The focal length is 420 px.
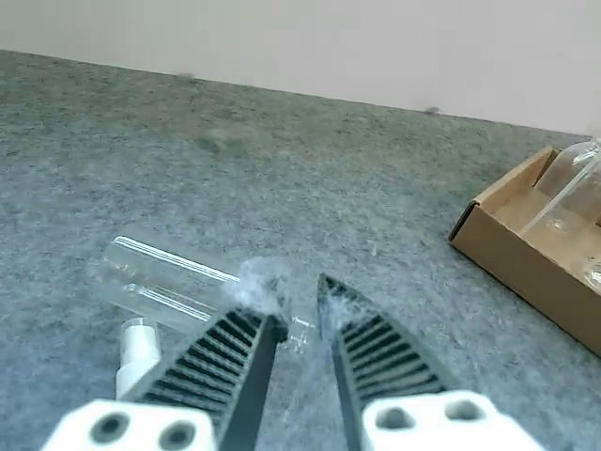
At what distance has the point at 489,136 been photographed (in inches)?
18.04

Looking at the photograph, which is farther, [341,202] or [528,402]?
[341,202]

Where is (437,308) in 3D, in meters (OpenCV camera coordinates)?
(0.086, 0.053, 0.268)

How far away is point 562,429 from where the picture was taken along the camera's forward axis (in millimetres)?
224

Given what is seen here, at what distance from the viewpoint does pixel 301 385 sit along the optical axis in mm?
213

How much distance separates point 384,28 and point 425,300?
277mm

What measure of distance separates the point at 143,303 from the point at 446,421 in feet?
0.628

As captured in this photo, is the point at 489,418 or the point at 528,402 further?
the point at 528,402

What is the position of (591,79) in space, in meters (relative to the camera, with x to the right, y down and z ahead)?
(0.319, -0.159, 0.465)

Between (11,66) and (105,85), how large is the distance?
8.5 cm

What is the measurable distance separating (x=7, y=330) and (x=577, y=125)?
582 millimetres

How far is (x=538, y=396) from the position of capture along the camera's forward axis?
0.236 meters

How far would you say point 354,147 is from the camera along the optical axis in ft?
1.276

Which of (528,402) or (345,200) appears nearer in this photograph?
(528,402)

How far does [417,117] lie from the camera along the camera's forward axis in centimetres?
45.9

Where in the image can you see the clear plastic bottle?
[164,276]

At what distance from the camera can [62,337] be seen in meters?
0.208

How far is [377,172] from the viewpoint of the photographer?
367mm
